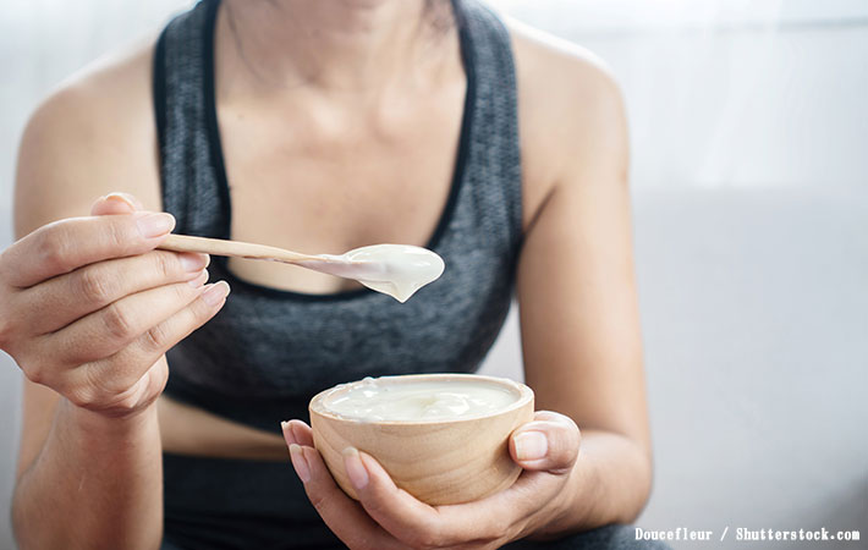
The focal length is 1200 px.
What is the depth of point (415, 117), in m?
0.75
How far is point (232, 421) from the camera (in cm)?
74.5
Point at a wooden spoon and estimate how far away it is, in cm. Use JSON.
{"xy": [350, 264], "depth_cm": 55.6}
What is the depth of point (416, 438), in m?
0.49
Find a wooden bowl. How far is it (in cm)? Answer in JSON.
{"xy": [429, 443], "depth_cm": 49.6}
